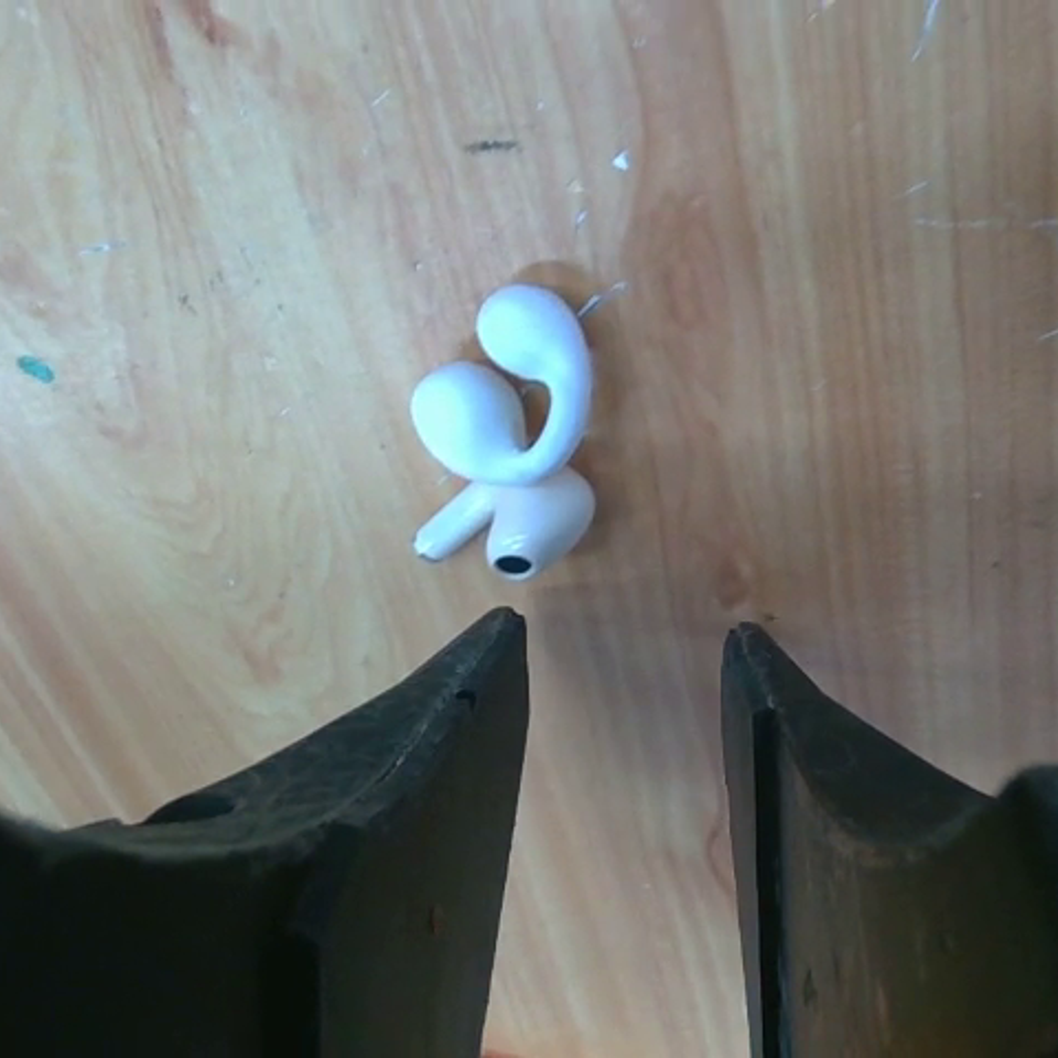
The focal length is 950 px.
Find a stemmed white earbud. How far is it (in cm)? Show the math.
Position in the image: (527, 497)
Edge pixels: (499, 292), (504, 576)
Span in pixels = sqrt((504 - 499)^2 + (576 - 292)^2) = 284 px
Real span: about 4.0 cm
Distance = focal length * real span / span in pixels = 950 * 4.0 / 284 = 13.4 cm
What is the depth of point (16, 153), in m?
0.14
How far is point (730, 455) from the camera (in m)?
0.14
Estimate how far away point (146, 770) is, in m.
0.20
